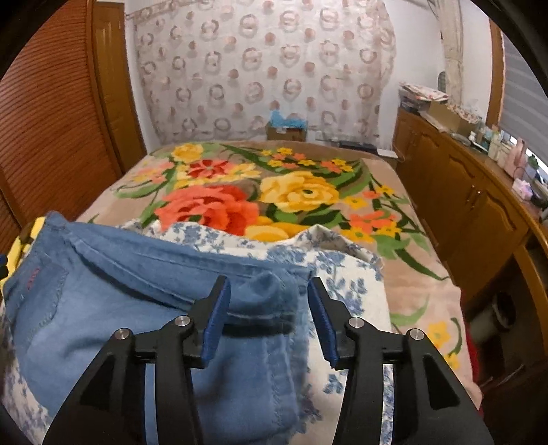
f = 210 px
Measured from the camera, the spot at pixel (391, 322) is 0.393 meters away.
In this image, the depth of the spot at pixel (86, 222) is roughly 0.610 meters.
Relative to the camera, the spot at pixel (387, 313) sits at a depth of 0.173 meters.
